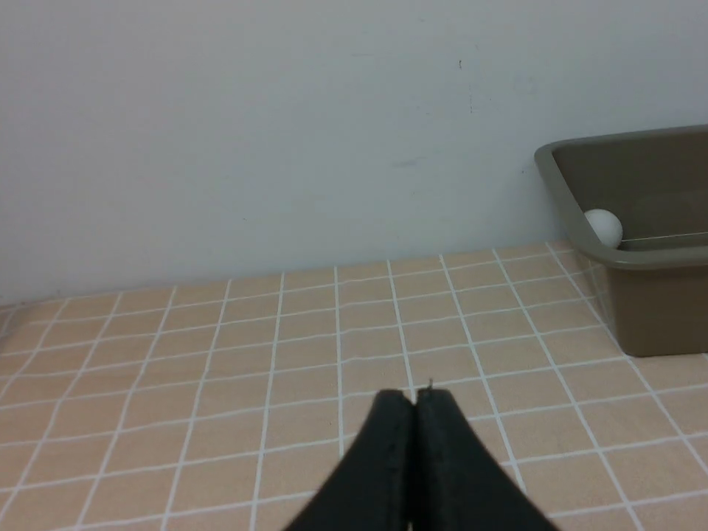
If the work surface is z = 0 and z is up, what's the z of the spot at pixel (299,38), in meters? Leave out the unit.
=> 0.190
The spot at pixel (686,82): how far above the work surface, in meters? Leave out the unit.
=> 0.124
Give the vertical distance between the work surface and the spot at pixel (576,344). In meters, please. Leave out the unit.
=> 0.000
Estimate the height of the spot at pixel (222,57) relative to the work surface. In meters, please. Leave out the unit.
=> 0.183
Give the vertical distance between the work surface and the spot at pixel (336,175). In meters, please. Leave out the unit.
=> 0.079
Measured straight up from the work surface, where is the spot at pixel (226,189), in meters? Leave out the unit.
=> 0.077
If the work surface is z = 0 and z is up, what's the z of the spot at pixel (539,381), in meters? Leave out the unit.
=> 0.000
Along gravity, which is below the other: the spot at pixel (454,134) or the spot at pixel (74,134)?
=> spot at pixel (454,134)
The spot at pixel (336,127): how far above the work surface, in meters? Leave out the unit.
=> 0.120
